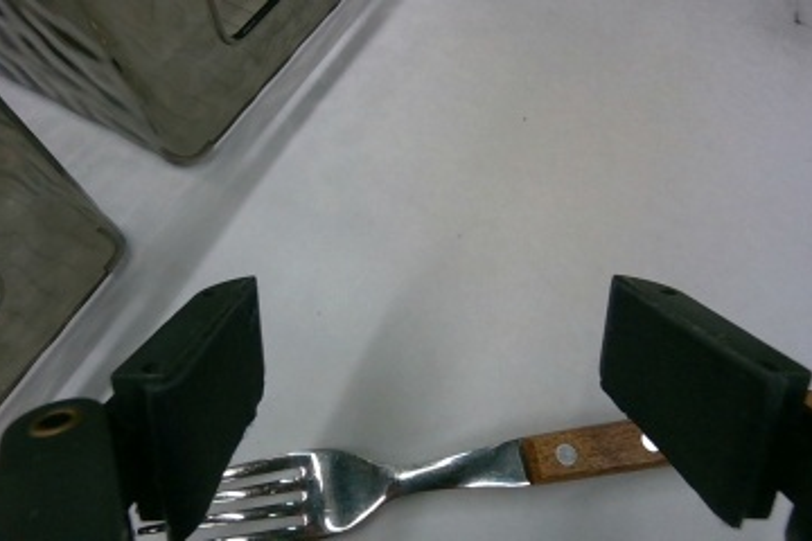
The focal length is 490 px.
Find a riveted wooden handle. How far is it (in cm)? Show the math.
Position in the image: (603, 449)
Edges: (523, 463), (641, 443)
Size in the image = √((641 − 523)² + (463 − 443)²) = 120 px
Physical size ≈ 3.6 cm
Distance from the camera = focal length × physical size ÷ size in the image = 490 × 3.6 ÷ 120 = 14.7 cm
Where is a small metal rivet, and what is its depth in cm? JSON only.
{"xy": [565, 454], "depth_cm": 13.9}
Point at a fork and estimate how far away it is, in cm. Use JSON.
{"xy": [303, 494], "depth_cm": 14.0}
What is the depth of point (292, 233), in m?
0.18
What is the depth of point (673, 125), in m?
0.21
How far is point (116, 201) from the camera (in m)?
0.18
